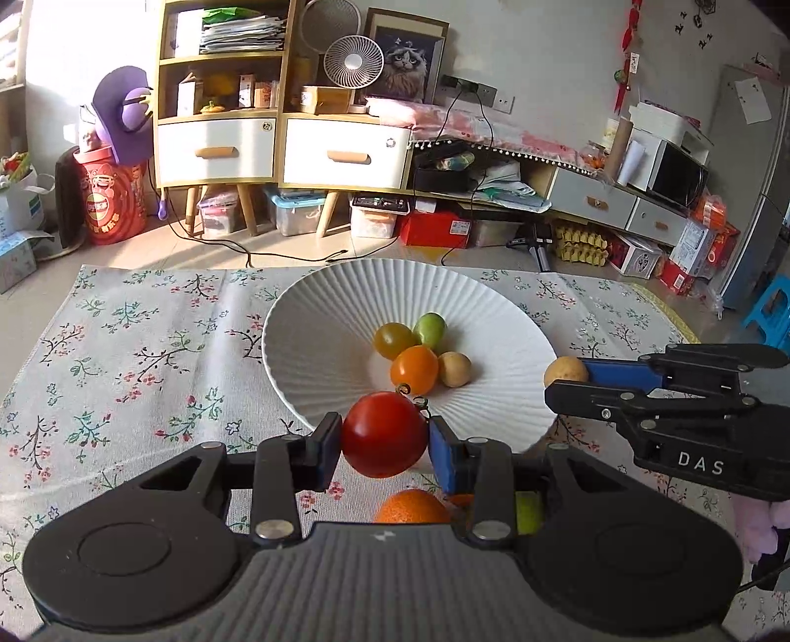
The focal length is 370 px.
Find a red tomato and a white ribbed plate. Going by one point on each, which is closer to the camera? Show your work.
Red tomato: at (384, 433), depth ≈ 13.2 cm
White ribbed plate: at (306, 316), depth ≈ 26.1 cm
Compare the depths: 13.2 < 26.1
Closer: red tomato
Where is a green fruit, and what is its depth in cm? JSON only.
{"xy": [529, 511], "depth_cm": 17.5}
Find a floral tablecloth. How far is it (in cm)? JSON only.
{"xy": [124, 371], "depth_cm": 22.7}
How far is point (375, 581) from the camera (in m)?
0.048
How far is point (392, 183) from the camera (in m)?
1.044
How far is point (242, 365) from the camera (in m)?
0.249
